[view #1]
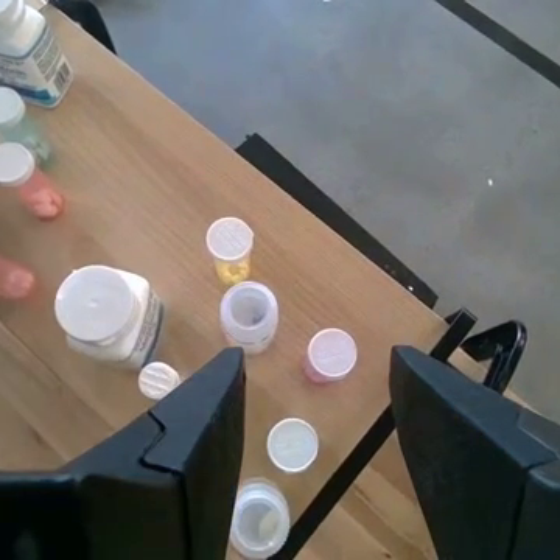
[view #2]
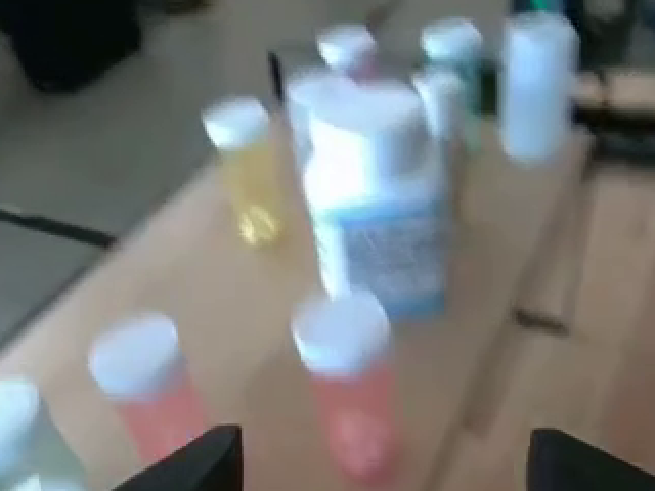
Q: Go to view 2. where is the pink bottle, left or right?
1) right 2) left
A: 2)
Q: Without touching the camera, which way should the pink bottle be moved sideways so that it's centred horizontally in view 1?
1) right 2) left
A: 1)
